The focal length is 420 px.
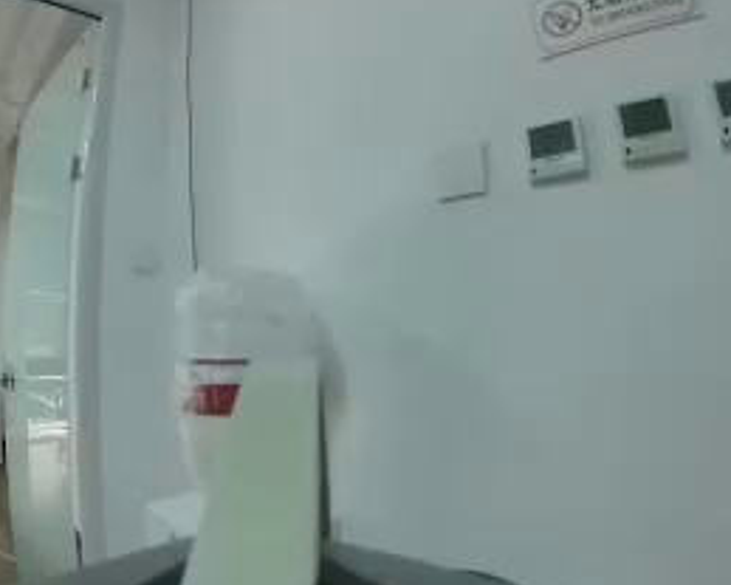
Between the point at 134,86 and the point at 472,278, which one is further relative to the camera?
the point at 134,86

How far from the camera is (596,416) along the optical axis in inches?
21.99

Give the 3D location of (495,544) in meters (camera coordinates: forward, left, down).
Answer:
(0.608, -0.217, 0.381)

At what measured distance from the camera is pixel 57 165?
1.22 m

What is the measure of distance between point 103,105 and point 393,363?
1210 mm

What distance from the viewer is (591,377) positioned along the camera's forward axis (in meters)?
0.57

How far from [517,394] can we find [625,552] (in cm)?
26.9

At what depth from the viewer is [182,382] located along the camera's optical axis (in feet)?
2.29

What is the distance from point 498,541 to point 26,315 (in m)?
1.65

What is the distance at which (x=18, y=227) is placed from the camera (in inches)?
57.28

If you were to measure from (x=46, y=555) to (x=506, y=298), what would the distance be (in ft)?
5.49

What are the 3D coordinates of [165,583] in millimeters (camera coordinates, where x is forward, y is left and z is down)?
(61, 34, 53)

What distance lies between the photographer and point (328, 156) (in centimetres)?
88.5

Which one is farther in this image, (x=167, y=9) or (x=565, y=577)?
(x=167, y=9)

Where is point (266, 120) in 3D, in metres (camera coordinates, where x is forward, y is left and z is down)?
(1.015, 0.233, -0.437)

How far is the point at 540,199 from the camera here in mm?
636

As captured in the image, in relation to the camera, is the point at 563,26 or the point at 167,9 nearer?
the point at 563,26

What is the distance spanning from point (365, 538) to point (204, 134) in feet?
3.79

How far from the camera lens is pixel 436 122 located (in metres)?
0.74

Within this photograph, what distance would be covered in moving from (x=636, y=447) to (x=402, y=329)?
0.40 meters

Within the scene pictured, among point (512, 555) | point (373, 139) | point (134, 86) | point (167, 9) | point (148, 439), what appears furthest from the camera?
point (167, 9)

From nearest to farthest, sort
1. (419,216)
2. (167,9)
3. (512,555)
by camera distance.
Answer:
(512,555) → (419,216) → (167,9)

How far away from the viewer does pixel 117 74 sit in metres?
1.19
